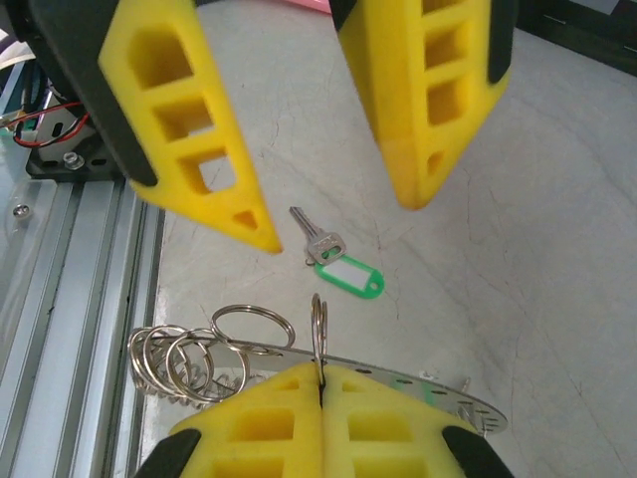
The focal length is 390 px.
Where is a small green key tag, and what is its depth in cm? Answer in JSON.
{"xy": [345, 273], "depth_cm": 26.2}
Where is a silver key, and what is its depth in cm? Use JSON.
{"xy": [325, 246], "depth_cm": 27.0}
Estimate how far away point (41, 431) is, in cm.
20.9
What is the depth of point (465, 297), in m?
0.258
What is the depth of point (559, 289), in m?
0.265
